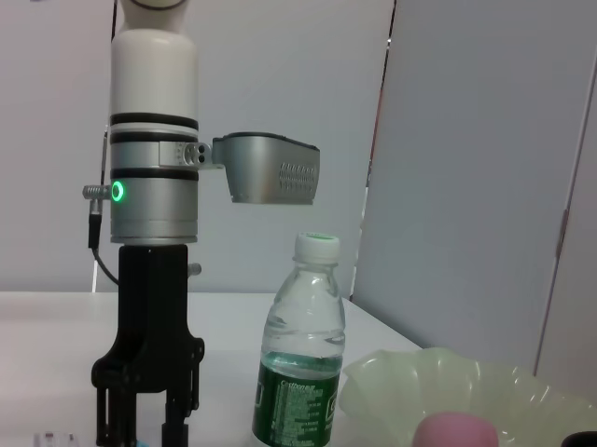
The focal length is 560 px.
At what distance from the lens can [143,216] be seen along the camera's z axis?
0.321 m

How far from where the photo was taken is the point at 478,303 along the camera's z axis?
0.664m

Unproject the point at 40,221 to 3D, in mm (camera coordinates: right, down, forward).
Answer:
(-351, -5, 758)

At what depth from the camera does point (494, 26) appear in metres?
0.668

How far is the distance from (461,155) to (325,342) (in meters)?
0.401

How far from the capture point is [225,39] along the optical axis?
31.41 inches

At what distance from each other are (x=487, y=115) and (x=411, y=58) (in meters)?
0.202

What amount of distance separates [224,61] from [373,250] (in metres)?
0.362

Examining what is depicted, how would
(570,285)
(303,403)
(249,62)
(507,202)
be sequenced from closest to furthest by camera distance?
1. (303,403)
2. (570,285)
3. (507,202)
4. (249,62)

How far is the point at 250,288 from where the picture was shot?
0.887m

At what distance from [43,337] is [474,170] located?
20.62 inches

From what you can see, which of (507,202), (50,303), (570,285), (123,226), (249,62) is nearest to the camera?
(123,226)

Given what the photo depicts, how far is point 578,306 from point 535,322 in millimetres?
57

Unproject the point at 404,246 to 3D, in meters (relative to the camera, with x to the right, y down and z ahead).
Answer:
(0.144, 0.031, 0.814)

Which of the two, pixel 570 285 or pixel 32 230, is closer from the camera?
pixel 570 285

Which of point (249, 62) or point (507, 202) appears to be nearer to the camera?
point (507, 202)

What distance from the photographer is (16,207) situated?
2.441ft

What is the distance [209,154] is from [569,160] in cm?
38.8

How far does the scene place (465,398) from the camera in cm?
53.7

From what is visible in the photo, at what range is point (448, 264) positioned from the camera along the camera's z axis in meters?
0.721

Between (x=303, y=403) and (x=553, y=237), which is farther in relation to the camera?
(x=553, y=237)

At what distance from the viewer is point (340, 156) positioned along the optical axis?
2.945 feet

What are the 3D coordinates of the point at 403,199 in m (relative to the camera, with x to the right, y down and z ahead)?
(0.144, -0.037, 0.824)
